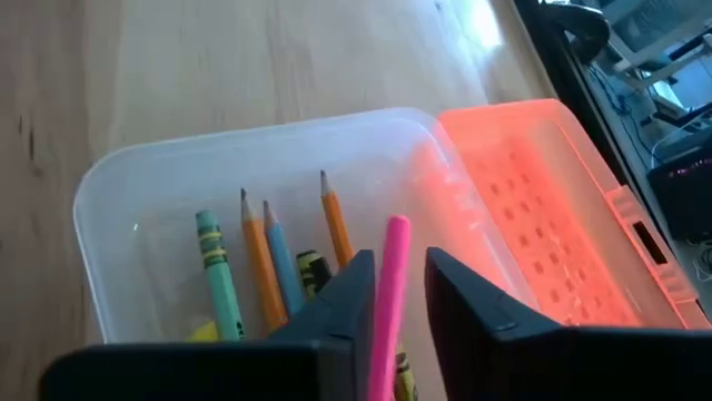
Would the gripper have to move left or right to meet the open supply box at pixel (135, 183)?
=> left
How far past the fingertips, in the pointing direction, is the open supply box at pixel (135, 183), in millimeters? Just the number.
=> 27
